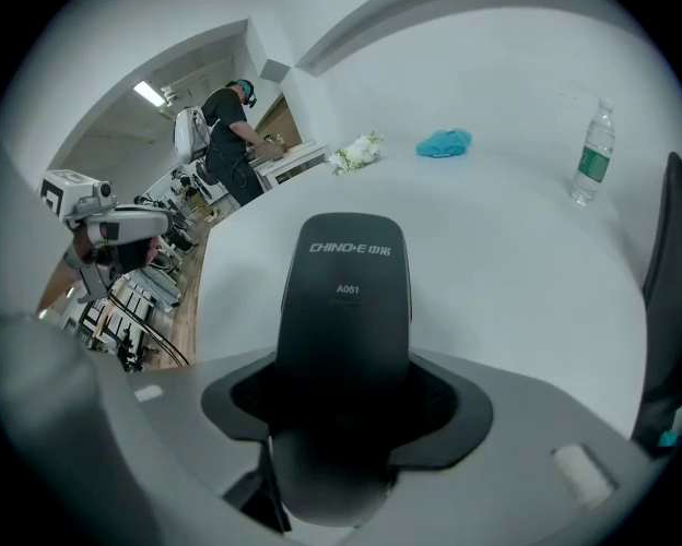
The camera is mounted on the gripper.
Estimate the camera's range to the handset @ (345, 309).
78 millimetres or so.
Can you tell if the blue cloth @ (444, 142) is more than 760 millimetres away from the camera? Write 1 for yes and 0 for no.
0
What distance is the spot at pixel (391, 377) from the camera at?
Somewhere near 68 millimetres.
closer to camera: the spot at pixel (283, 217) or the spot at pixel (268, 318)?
That would be the spot at pixel (268, 318).
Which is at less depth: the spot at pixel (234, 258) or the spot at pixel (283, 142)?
Looks like the spot at pixel (234, 258).
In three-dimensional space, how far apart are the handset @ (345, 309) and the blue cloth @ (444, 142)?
About 592 millimetres, straight-line.
